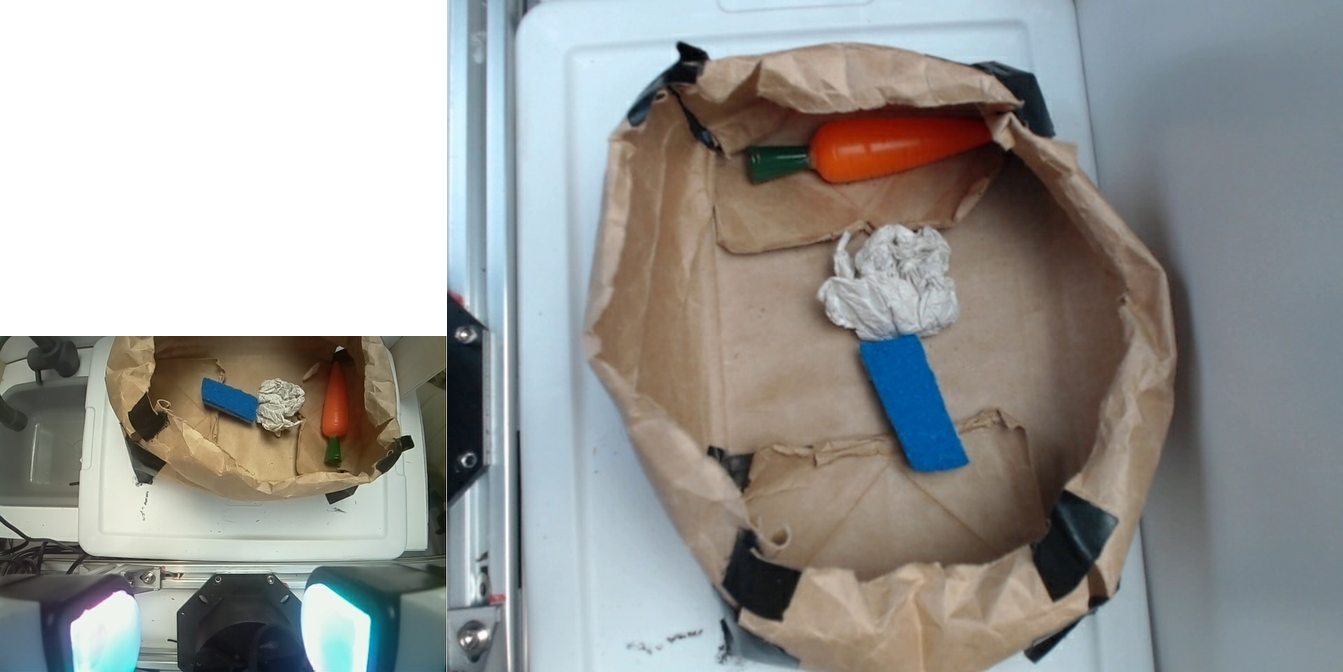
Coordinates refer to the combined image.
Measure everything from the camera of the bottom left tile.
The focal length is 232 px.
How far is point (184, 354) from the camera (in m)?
0.290
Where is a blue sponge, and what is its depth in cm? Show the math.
Position in the image: (229, 400)
Opposite edges: (201, 388), (256, 412)
Size in the image = √((256 - 201)² + (412 - 388)²) = 60 px
True size ≈ 7.0 cm
Depth = focal length × true size / size in the image = 232 × 7.0 / 60 = 27.1 cm
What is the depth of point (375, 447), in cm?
21.9
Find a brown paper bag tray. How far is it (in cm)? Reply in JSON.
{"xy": [210, 456], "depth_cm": 16.3}
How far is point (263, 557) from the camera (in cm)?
27.8
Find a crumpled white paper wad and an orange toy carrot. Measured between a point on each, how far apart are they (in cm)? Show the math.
Crumpled white paper wad: pixel (281, 404), depth ≈ 25.5 cm
Orange toy carrot: pixel (335, 405), depth ≈ 26.7 cm
Offset across the image ≈ 7.1 cm
Depth offset = 26.7 - 25.5 = 1.2 cm
Straight-line distance = √(offset across the image² + depth offset²) = √(7.1² + 1.2²) = 7.2 cm
